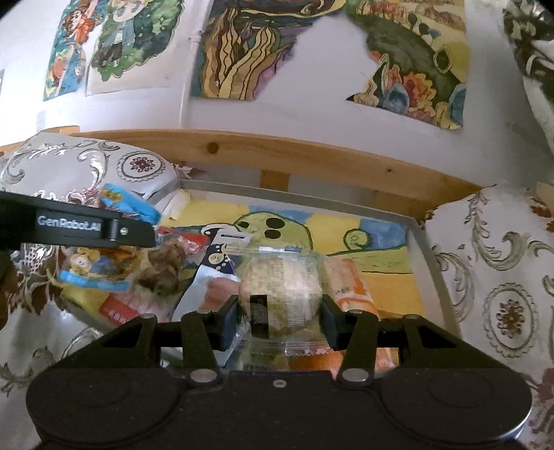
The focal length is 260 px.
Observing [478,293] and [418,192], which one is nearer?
[478,293]

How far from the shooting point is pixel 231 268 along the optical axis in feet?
0.840

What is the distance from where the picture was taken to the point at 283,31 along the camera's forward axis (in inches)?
14.24

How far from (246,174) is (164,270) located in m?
0.238

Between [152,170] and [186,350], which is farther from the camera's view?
[152,170]

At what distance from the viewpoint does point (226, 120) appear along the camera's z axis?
0.438 meters

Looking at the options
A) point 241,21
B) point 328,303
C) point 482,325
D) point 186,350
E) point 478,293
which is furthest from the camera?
point 241,21

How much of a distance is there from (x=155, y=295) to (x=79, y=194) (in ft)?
0.628

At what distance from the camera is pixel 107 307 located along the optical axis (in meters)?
0.174

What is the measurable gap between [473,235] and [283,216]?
0.260 meters

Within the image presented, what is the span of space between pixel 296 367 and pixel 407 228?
260mm

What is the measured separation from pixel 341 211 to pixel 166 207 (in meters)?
0.245

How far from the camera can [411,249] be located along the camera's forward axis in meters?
0.305

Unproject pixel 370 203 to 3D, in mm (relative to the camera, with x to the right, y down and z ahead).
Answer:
(147, -57, 400)

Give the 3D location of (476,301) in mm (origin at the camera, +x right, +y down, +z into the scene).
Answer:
(212, 68, 215)

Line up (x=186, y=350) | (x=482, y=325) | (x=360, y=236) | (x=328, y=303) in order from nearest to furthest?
(x=186, y=350) → (x=328, y=303) → (x=482, y=325) → (x=360, y=236)

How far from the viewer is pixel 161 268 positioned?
21.7 cm

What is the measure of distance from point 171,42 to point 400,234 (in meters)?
0.553

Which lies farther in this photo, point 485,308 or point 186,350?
point 485,308

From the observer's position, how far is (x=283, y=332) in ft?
0.410

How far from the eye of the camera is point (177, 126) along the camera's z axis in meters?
0.445

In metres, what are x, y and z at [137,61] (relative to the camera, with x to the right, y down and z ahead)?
(-0.307, -0.383, 0.396)

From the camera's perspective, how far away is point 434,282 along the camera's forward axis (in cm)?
23.8
